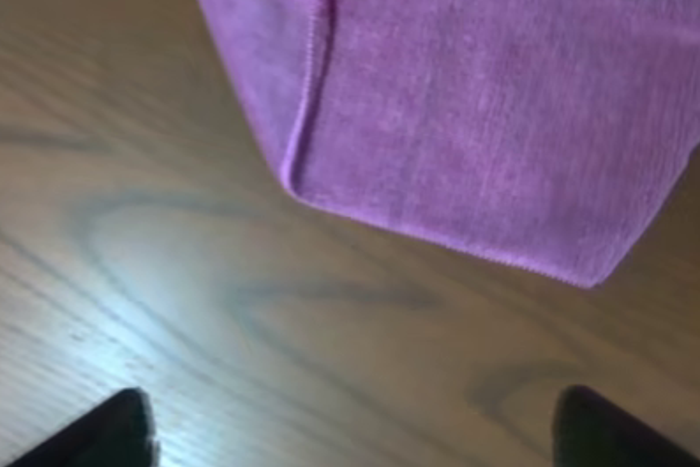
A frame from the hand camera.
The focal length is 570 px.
Input: Is my end effector aligned on the cloth @ (482, 53) inside 5 cm?
Output: no
Input: Along the approach direction, how far is the cloth @ (482, 53) past the fingertips? Report lengths in centimeters.
Output: 23.2
